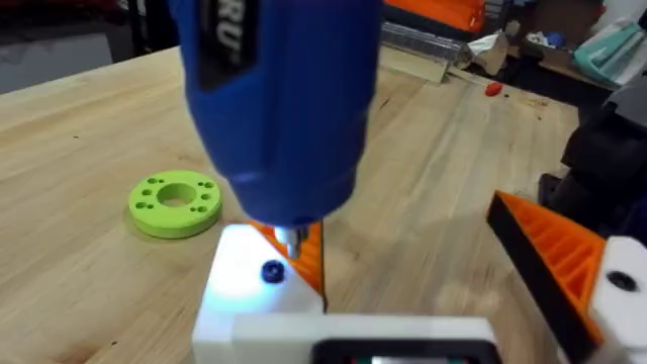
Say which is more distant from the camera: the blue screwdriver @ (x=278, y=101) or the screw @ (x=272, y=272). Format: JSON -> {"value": "screw"}
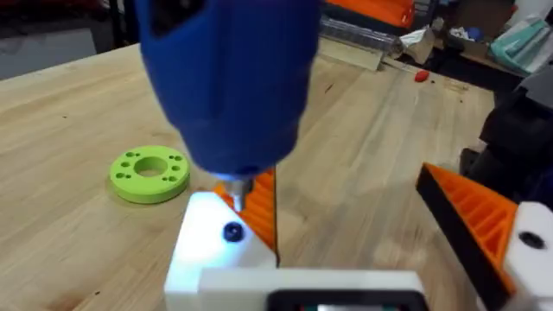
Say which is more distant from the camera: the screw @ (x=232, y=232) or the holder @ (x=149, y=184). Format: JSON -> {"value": "holder"}
